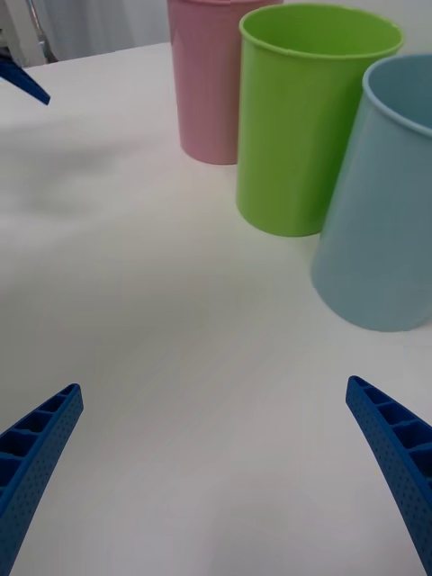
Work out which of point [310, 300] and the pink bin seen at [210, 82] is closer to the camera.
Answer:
point [310, 300]
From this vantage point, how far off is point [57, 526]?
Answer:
279 mm
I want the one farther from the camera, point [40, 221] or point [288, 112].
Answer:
point [40, 221]
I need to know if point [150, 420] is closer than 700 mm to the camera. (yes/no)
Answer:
yes
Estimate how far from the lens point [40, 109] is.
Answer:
701 mm
